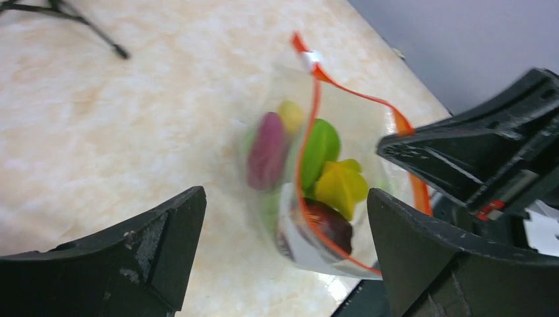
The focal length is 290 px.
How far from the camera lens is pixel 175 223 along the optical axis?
111mm

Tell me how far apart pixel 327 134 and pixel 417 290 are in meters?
0.22

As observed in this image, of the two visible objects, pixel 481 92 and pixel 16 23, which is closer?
pixel 16 23

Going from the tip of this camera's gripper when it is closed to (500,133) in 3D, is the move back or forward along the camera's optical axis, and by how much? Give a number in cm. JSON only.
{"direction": "forward", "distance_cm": 4.1}

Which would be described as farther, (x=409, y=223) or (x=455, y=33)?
(x=455, y=33)

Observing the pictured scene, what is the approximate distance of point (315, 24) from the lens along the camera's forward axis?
569mm

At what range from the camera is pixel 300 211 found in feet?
0.79

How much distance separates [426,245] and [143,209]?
1.217 feet

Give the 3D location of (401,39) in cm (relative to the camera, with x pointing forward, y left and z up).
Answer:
(64.2, -26.7, 27.0)

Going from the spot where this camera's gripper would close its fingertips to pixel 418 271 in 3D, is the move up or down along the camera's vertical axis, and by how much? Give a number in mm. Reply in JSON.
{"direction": "down", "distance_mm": 17}

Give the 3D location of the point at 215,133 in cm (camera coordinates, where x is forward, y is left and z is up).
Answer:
(43.7, 10.5, 3.8)

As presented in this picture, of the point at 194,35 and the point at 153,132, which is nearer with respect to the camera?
the point at 153,132

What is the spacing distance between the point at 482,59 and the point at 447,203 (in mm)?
295

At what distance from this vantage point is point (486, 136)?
7.70 inches

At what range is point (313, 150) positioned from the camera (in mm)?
296

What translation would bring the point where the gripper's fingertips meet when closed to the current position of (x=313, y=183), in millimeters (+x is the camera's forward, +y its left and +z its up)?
(152, -31, -7)

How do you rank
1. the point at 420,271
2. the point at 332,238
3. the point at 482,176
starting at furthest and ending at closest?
1. the point at 332,238
2. the point at 482,176
3. the point at 420,271

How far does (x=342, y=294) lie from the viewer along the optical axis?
0.41 meters

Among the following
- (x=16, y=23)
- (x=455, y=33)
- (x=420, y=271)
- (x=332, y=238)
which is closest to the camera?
(x=420, y=271)

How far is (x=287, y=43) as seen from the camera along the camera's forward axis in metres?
0.53

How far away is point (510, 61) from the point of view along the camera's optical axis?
51.9 centimetres

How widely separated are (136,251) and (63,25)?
0.50 meters

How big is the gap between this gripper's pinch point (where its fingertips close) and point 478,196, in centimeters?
15.9

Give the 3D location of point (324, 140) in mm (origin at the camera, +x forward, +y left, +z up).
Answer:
(299, -42, 18)

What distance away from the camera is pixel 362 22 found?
0.61m

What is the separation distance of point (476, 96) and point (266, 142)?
518 mm

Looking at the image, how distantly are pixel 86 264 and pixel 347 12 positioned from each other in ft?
2.17
